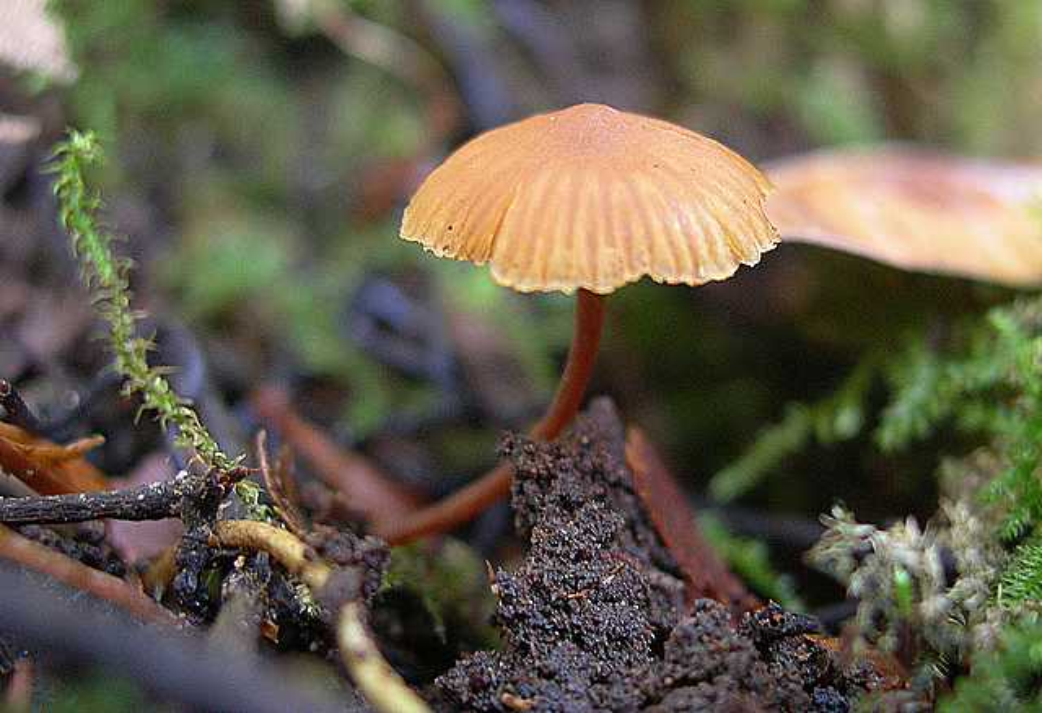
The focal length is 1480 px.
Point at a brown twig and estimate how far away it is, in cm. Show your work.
Location: (681, 528)
Edge pixels: (627, 433), (736, 611)
Size in pixels = sqrt((736 - 627)^2 + (611 - 433)^2) = 209 px
Physical size ≈ 1.2 cm
Distance from the camera = focal length * physical size / size in pixels = 1480 * 1.2 / 209 = 8.5 cm
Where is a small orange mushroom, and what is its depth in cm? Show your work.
Location: (585, 235)
Edge pixels: (380, 531), (689, 131)
Size in pixels = sqrt((689 - 380)^2 + (531 - 131)^2) = 505 px
Physical size ≈ 2.5 cm
Distance from the camera = focal length * physical size / size in pixels = 1480 * 2.5 / 505 = 7.3 cm
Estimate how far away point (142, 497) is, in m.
0.072
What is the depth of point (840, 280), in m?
0.108
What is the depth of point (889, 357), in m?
0.110
